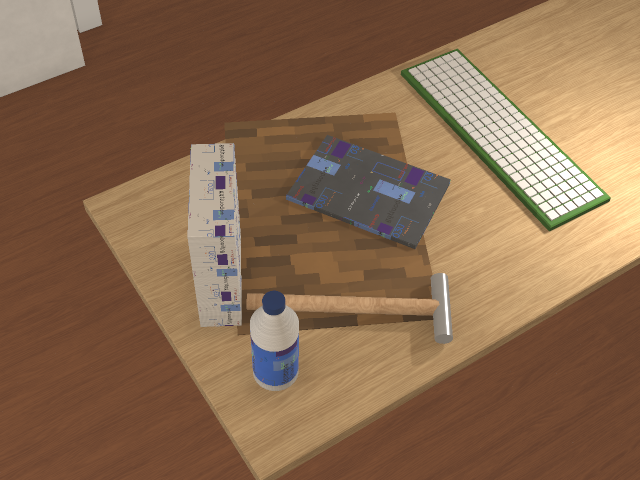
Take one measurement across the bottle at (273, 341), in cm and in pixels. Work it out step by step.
Physical size ≈ 6.3 cm
Edges: (251, 341), (298, 341)
Size in the image = 298 - 251 = 47 px
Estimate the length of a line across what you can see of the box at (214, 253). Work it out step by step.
Physical size ≈ 26.8 cm
Edges: (213, 144), (215, 325)
Size in the image = sqrt((215 - 213)^2 + (325 - 144)^2) = 181 px
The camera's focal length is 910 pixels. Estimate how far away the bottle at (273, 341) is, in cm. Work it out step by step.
Depth = focal length * physical size / size in the image = 910 * 6.3 / 47 = 122.0 cm
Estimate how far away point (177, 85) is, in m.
2.725
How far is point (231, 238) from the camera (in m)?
1.189
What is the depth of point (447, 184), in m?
1.526
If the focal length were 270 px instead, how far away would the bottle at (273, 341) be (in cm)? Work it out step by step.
Depth = focal length * physical size / size in the image = 270 * 6.3 / 47 = 36.2 cm
